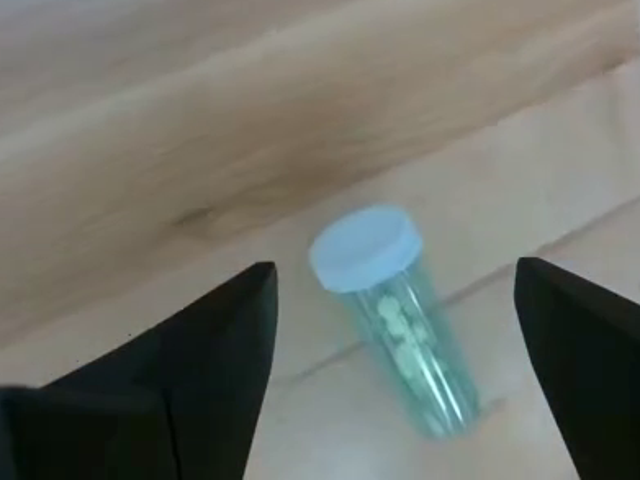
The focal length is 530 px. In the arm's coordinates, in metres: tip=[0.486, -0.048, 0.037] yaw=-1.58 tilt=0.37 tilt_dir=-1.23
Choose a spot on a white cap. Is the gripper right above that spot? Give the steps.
White cap: at (367, 248)
Going straight down, the gripper lands at: (333, 231)
Offset right in the image ≈ 0.009 m
Offset up in the image ≈ -0.005 m
Image right, in the arm's axes = (cos(yaw), sin(yaw)) = (cos(-1.58), sin(-1.58)) = (-0.009, -1.000)
Image up, in the arm's axes = (-sin(yaw), cos(yaw)) = (1.000, -0.009)
Move = offset right × image right + offset up × image up = 0.009 × (-0.009, -1.000) + (-0.005) × (1.000, -0.009) = (-0.005, -0.009) m
New position = tip + move = (0.486, -0.048) + (-0.005, -0.009) = (0.481, -0.057) m
Distance to move = √((-0.005)² + (-0.009)²) = 0.010 m
Lined up (within 0.02 m)? 0.010 < 0.02, so yes
